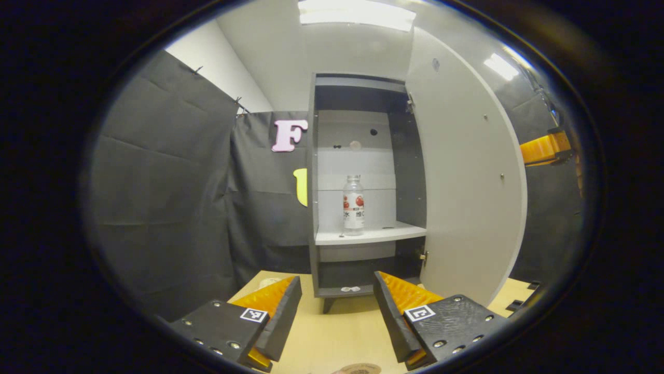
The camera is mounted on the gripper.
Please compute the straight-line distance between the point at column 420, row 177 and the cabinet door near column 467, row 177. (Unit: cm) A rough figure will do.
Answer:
About 25cm, straight-line.
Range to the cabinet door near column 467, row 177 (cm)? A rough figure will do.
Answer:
Close to 30cm.
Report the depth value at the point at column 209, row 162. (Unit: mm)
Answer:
Roughly 960mm.
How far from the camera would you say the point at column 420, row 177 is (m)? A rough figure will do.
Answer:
Depth: 0.55m.
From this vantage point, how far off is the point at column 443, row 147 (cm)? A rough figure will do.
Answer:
39cm from the camera.
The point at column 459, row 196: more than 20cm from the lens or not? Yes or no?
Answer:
yes
